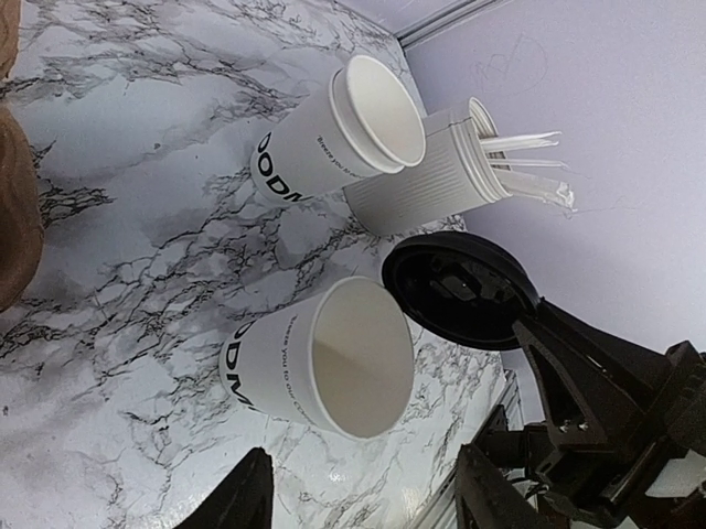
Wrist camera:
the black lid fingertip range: 13.3 centimetres
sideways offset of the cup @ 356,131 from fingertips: left by 0.3 centimetres
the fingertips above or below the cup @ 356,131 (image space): below
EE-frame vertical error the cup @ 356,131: up by 7.4 centimetres
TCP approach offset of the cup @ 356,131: 17.3 centimetres
